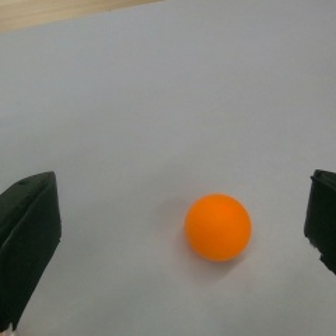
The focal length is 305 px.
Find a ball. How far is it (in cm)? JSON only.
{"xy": [217, 227], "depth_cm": 17.2}
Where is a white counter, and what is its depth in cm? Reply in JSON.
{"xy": [247, 84], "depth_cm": 29.8}
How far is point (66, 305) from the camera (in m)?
0.169
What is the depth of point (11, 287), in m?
0.068
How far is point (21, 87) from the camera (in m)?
0.255
